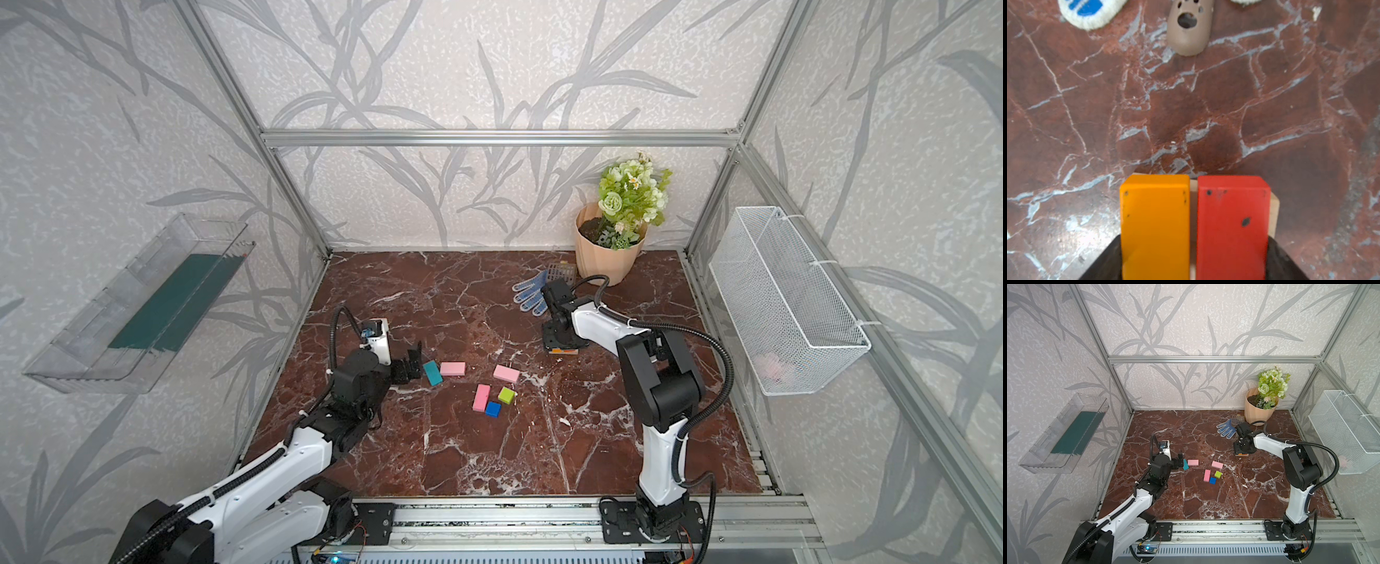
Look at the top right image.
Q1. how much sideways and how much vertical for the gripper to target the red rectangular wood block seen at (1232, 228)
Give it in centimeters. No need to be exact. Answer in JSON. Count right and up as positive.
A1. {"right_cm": 2, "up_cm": 2}

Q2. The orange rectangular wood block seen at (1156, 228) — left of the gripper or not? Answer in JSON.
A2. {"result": true}

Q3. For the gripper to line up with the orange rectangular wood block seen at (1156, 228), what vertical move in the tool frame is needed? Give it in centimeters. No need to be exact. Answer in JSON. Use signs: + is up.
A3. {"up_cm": 2}

